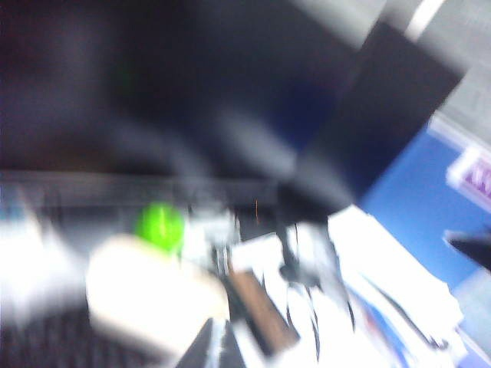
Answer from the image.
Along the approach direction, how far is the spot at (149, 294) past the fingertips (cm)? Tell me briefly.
24.1 cm in the pointing direction.
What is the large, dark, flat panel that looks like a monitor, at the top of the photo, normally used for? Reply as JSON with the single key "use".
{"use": "displaying images or information from a computer"}
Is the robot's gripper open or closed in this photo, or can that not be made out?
Can't be made out
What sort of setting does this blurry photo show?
It shows a cluttered indoor area, with a large dark panel that looks like a screen behind various small items.
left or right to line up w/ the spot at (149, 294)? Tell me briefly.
Easy: left.
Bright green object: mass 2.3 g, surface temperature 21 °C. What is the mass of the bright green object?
2.3 g
